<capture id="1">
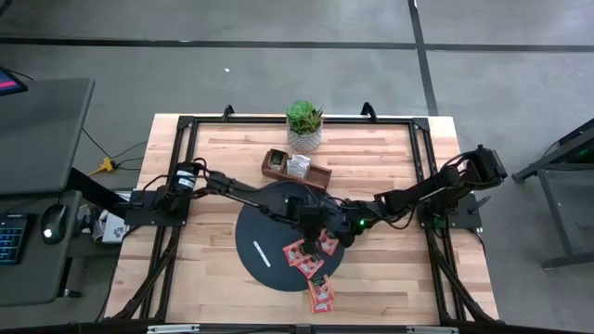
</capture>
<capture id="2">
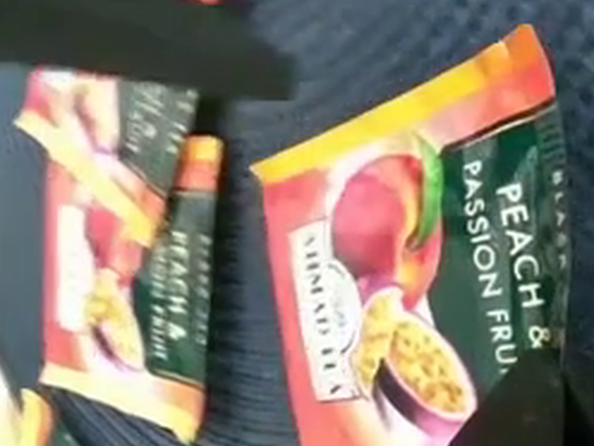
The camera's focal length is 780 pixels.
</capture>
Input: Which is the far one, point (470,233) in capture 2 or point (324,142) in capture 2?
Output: point (324,142) in capture 2
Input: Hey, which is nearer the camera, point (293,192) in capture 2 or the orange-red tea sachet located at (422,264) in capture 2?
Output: the orange-red tea sachet located at (422,264) in capture 2
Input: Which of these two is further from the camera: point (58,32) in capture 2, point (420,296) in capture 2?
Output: point (420,296) in capture 2
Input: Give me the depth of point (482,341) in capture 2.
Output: 4.5 inches
